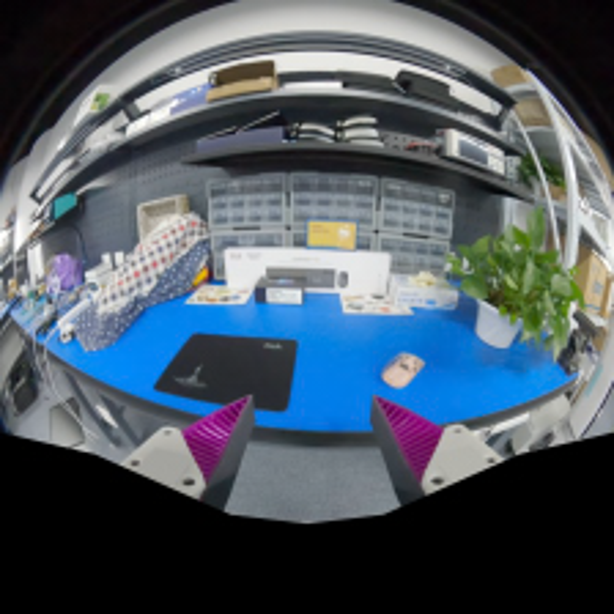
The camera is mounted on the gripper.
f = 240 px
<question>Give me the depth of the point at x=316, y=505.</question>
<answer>approximately 76.7 cm</answer>
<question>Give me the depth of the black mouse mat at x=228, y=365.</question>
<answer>approximately 44.5 cm</answer>
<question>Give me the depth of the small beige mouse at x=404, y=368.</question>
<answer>approximately 41.6 cm</answer>
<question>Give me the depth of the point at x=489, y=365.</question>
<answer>approximately 41.8 cm</answer>
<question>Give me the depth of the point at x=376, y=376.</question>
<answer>approximately 42.3 cm</answer>
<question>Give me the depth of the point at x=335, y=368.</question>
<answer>approximately 44.9 cm</answer>
